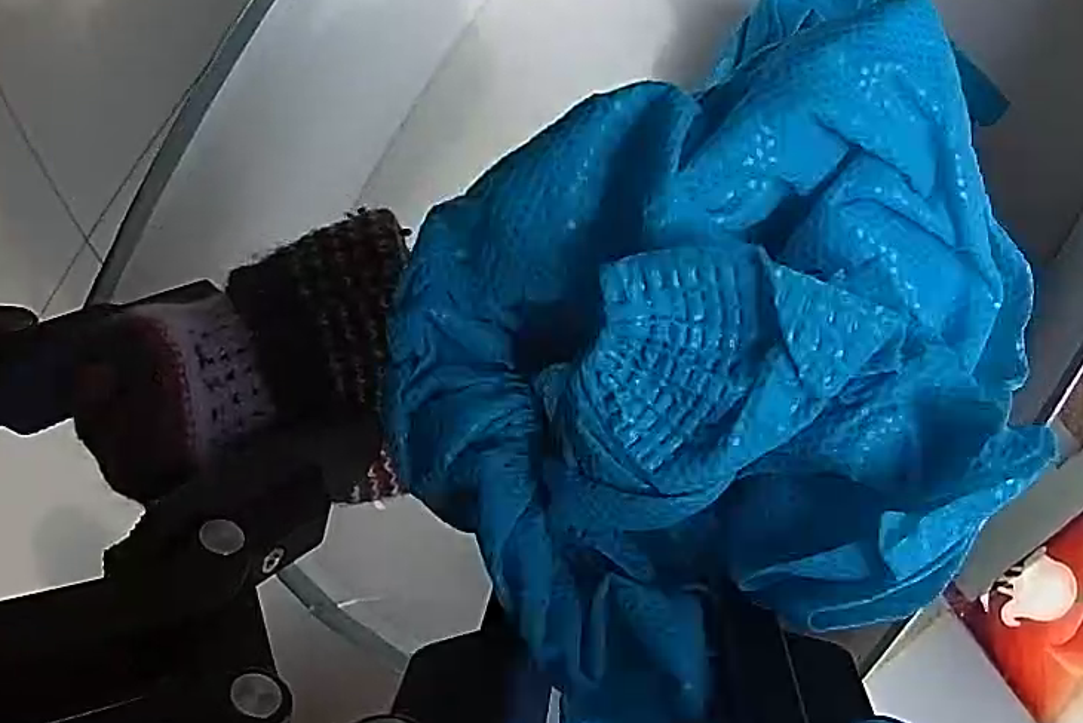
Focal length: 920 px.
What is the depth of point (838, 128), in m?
0.10
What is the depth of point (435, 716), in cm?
8.4
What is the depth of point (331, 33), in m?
0.23
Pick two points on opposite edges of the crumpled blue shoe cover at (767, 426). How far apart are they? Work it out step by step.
True size ~ 6.9 cm
Endpoints: (585, 99), (878, 624)
Size in pixels = sqrt((878 - 585)**2 + (624 - 99)**2) = 601 px
